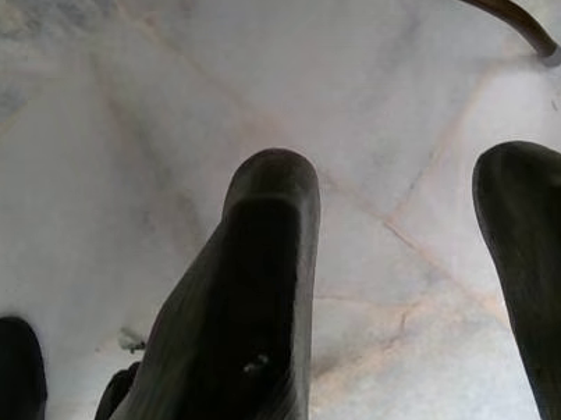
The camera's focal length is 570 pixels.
depth of the surface at [403, 203]
Roughly is fine. roughly 26 inches
Estimate the camera's range to the surface at [352, 68]. Roughly is fine. roughly 26 inches
Does the gap between the lens and the surface at [6, 241] exceed 40 inches? no
Depth estimate for the surface at [85, 317], please. Roughly is fine. roughly 26 inches
